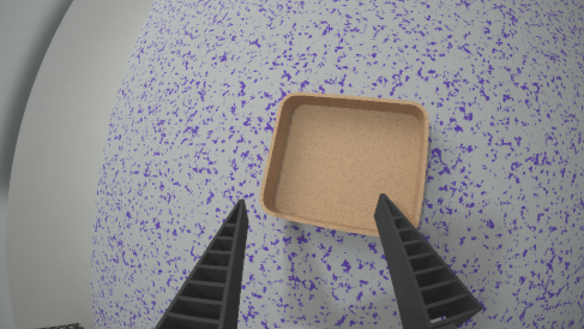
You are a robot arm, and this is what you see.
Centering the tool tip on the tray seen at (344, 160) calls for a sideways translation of 2.6 centimetres to the right.
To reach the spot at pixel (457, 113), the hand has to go right.
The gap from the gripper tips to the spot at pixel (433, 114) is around 11.0 centimetres.
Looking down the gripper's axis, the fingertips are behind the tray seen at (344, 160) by 4.7 centimetres.
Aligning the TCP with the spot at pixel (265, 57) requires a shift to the left.
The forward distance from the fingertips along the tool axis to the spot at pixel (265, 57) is 13.5 centimetres.
